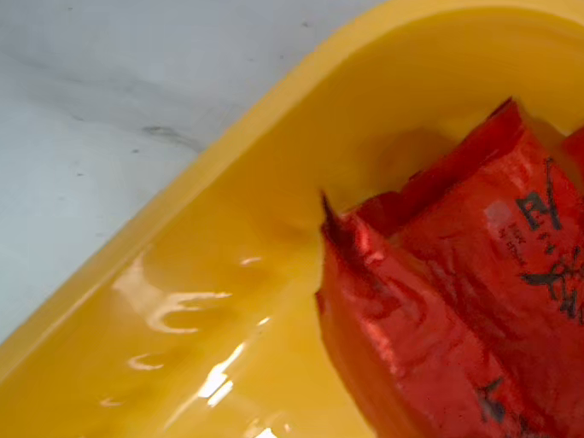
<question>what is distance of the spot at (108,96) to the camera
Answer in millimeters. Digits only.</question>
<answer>209</answer>
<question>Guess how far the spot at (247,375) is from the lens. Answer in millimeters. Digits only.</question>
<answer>183</answer>
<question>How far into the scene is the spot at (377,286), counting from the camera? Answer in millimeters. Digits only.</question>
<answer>118</answer>
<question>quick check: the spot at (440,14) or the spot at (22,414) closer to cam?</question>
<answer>spot at (440,14)</answer>
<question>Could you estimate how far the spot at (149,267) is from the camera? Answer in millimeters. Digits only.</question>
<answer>133</answer>
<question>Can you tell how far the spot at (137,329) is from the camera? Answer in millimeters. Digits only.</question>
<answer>151</answer>
